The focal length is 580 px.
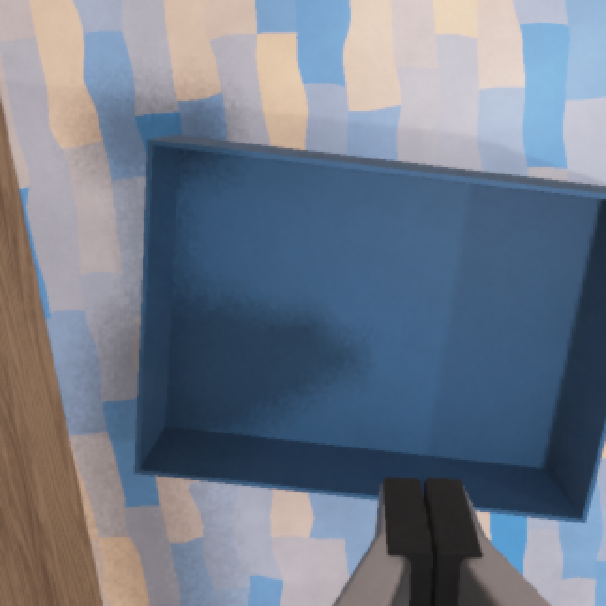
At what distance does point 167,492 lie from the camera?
36.8 cm

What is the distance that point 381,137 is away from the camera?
29.1 centimetres

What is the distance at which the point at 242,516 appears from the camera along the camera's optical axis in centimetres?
37.0

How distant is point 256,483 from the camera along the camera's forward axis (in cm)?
30.8

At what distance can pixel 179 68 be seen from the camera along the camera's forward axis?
289 millimetres

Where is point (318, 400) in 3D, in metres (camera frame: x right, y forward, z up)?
(0.009, 0.338, -0.054)

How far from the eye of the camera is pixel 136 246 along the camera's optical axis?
321 millimetres

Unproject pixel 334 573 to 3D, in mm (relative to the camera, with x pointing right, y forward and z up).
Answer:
(21, 377, -164)

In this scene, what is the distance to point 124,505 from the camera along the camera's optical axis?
0.374 meters

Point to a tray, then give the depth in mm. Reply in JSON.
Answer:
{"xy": [381, 323], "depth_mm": 320}

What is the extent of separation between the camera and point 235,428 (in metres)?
0.348
